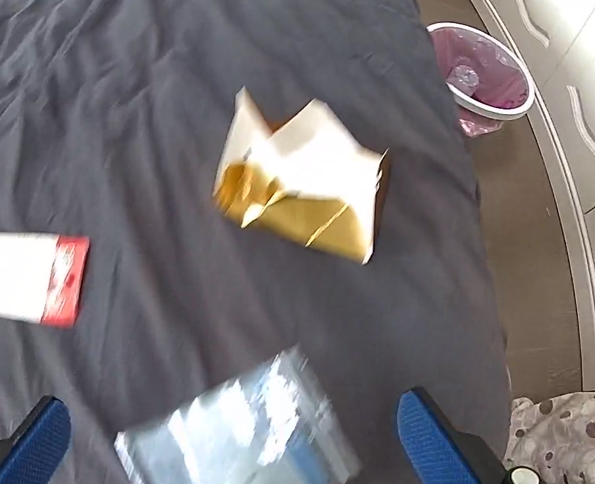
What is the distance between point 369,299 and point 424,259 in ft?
0.19

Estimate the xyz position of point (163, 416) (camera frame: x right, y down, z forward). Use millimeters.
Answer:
(-95, 125, 261)

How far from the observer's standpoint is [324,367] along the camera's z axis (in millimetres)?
280

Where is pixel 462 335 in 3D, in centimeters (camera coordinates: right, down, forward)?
(13.3, 7.0, 29.8)

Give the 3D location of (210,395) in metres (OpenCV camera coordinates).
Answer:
(-0.060, 0.108, 0.268)

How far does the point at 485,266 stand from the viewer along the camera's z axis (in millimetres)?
324

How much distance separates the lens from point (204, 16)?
0.39 metres

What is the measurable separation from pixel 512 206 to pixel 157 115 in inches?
34.83

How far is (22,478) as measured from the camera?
6.3 cm

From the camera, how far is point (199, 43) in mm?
374

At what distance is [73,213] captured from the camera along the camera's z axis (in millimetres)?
317

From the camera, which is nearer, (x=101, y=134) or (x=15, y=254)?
(x=15, y=254)

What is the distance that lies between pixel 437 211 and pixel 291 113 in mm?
151

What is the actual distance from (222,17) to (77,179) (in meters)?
0.23

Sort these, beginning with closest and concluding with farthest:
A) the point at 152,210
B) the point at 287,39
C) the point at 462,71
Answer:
1. the point at 152,210
2. the point at 287,39
3. the point at 462,71

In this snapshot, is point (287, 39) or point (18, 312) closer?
point (18, 312)

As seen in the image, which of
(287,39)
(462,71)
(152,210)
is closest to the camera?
(152,210)

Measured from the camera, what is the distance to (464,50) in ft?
2.56

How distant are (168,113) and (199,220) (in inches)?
4.48

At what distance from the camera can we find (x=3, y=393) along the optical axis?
0.26m

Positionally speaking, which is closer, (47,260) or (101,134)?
(47,260)

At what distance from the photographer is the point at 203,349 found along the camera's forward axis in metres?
0.28

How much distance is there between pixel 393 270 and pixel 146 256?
0.19 metres
